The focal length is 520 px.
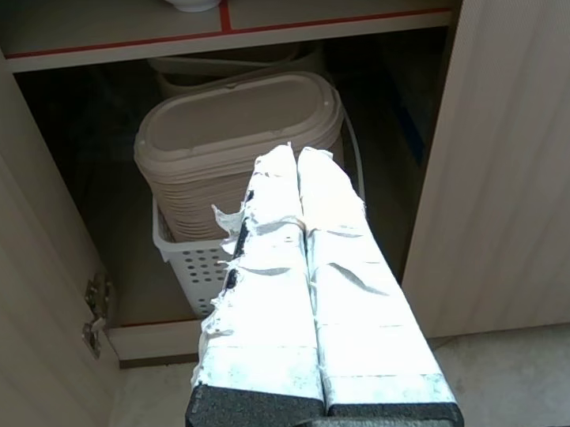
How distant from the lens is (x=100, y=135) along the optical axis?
1.014 metres

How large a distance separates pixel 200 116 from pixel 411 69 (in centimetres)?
34.4

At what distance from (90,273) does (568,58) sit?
22.88 inches

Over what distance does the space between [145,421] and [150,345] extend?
111 millimetres

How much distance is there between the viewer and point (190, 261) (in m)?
0.631

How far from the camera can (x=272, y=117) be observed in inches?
22.11

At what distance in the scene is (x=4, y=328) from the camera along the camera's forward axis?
447 millimetres

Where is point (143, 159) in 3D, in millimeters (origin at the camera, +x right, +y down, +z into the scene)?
(-158, -61, 561)

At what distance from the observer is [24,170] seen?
0.500 m

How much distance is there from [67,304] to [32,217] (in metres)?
0.122

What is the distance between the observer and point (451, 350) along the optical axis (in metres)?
0.800

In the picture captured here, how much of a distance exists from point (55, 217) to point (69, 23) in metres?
0.214

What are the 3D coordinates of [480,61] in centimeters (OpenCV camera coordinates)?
(15.8, -12.3, 42.3)

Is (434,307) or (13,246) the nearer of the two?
(13,246)

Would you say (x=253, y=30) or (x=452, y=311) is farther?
(x=452, y=311)

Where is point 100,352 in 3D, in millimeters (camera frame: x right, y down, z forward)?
(-244, 183, 664)

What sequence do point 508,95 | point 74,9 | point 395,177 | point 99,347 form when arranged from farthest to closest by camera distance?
1. point 395,177
2. point 99,347
3. point 74,9
4. point 508,95

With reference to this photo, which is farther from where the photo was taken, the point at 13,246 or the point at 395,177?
the point at 395,177

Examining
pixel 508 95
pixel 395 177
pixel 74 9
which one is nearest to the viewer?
pixel 508 95

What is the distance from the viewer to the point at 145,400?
2.490 ft

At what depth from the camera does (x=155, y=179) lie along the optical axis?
1.855ft

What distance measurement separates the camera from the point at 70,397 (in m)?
0.578

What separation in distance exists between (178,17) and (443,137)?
29.5 cm
